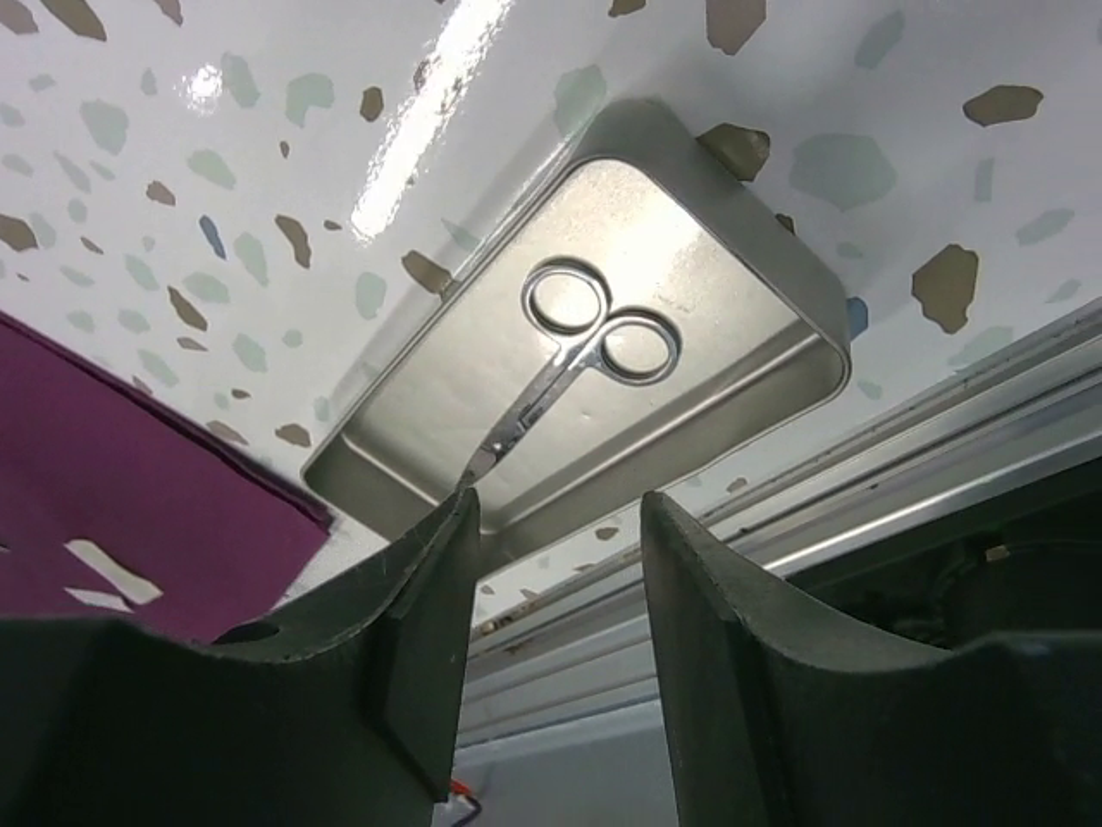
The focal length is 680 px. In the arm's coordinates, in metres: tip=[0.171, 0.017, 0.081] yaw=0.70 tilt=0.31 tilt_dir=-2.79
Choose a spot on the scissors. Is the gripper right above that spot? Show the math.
Scissors: at (582, 343)
Where the gripper would land: (634, 310)
Offset right in the image ≈ -0.016 m
Offset up in the image ≈ -0.017 m
Image right, in the arm's axes = (cos(yaw), sin(yaw)) = (cos(0.70), sin(0.70)) = (0.765, 0.644)
Image up, in the arm's axes = (-sin(yaw), cos(yaw)) = (-0.644, 0.765)
Move = offset right · image right + offset up · image up = -0.016 · (0.765, 0.644) + (-0.017) · (-0.644, 0.765) = (-0.001, -0.023) m
Target = tip + move = (0.171, 0.017) + (-0.001, -0.023) = (0.170, -0.006) m
Length of the move = √((-0.001)² + (-0.023)²) = 0.023 m
Lined up (within 0.02 m)? 0.023 ≥ 0.02, so no
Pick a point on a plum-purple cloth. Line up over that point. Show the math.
Plum-purple cloth: at (100, 466)
Where the gripper would land: (634, 310)
Offset right in the image ≈ -0.290 m
Offset up in the image ≈ -0.158 m
Image right, in the arm's axes = (cos(yaw), sin(yaw)) = (cos(0.70), sin(0.70)) = (0.765, 0.644)
Image up, in the arm's axes = (-sin(yaw), cos(yaw)) = (-0.644, 0.765)
Move = offset right · image right + offset up · image up = -0.290 · (0.765, 0.644) + (-0.158) · (-0.644, 0.765) = (-0.120, -0.308) m
Target = tip + move = (0.171, 0.017) + (-0.120, -0.308) = (0.051, -0.291) m
Length of the move = √((-0.120)² + (-0.308)²) = 0.331 m
Lined up already (within 0.02 m)? 0.331 ≥ 0.02, so no
